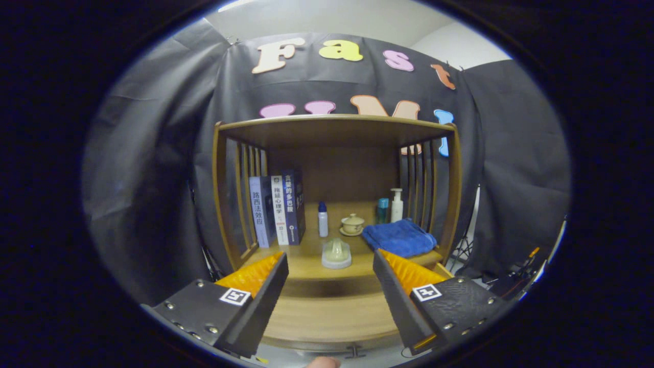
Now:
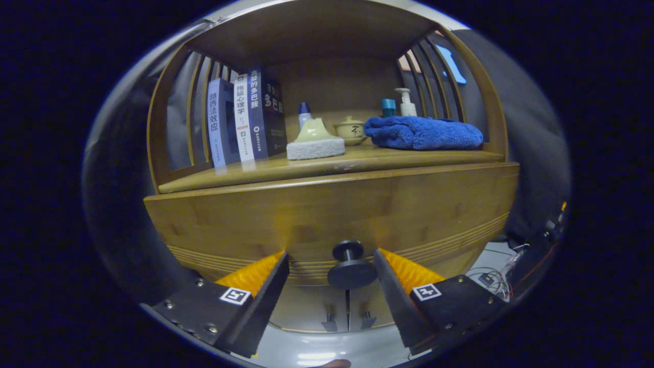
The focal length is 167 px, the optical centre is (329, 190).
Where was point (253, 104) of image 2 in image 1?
[289, 209]
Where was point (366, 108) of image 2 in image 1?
[367, 199]
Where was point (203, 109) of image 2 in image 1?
[248, 205]
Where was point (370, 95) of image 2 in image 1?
[372, 184]
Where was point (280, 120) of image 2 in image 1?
[303, 208]
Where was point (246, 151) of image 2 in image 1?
[282, 239]
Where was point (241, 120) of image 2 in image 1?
[279, 218]
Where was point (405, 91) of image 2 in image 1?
[398, 191]
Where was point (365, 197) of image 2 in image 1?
[358, 291]
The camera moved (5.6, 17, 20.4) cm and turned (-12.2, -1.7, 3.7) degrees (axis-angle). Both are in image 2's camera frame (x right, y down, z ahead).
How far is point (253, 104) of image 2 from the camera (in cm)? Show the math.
Match in image 1: (289, 209)
Lens distortion: too large to triangulate
Depth ≈ 28.2 cm
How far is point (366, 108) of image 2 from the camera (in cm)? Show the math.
Match in image 1: (367, 199)
Lens distortion: too large to triangulate
Depth ≈ 44.6 cm
